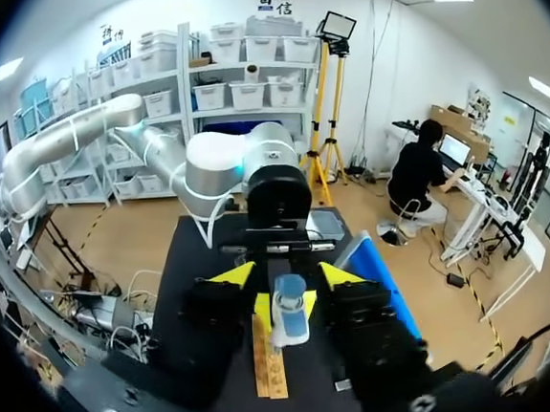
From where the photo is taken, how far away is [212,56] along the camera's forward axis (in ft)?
4.353

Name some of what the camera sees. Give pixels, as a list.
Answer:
- rack (271, 371)

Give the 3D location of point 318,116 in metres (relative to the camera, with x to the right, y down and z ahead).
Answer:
(0.371, -0.785, 1.616)

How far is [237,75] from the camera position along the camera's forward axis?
173.1cm

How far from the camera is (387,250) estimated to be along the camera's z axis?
1.599 meters

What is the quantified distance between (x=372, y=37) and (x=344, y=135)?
1.386 meters

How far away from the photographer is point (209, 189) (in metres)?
0.345

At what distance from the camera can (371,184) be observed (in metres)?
2.462

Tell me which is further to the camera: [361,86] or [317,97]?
[361,86]

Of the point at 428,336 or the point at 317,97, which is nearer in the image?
the point at 428,336

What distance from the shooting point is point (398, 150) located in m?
2.594

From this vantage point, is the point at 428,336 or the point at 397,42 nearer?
the point at 428,336

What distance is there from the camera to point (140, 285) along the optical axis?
4.174 ft

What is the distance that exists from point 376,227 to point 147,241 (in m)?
2.261

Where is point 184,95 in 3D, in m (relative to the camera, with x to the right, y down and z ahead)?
(-0.807, -0.939, 1.431)

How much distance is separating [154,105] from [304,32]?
1715mm

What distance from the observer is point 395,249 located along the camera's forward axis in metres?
1.597

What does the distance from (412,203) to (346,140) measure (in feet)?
4.684
